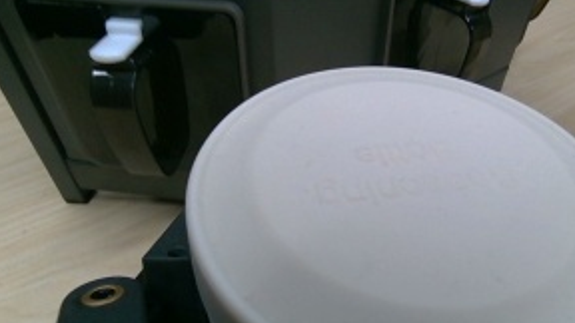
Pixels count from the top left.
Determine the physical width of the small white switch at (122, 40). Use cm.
1.4 centimetres.
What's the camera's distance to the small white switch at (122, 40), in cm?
15.2 centimetres.
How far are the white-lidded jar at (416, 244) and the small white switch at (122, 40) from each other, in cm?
13.6 centimetres.
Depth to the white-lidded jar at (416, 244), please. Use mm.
68 millimetres.
